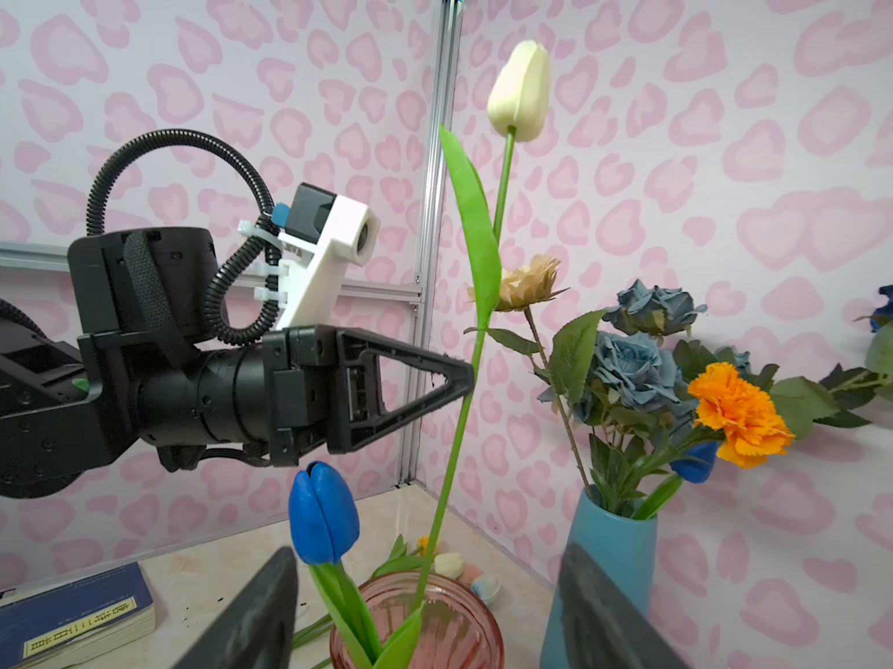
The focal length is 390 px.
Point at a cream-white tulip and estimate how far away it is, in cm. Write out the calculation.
Pixel: (519, 92)
Opposite edges: (496, 81), (548, 98)
Span in pixels = sqrt((548 - 496)**2 + (98 - 81)**2) = 55 px
Actual span ~ 2.8 cm
Distance = focal length * actual span / span in pixels = 390 * 2.8 / 55 = 19.9 cm
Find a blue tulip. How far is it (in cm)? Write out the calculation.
Pixel: (324, 518)
Opposite edges: (289, 516), (356, 509)
Span in pixels = sqrt((356 - 289)**2 + (516 - 509)**2) = 67 px
Actual span ~ 3.1 cm
Distance = focal length * actual span / span in pixels = 390 * 3.1 / 67 = 18.0 cm
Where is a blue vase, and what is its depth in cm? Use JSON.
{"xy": [615, 539], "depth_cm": 36.7}
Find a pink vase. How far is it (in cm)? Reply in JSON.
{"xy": [458, 652], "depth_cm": 23.7}
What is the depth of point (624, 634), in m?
0.07
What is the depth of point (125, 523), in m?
0.61
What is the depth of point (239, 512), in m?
0.71
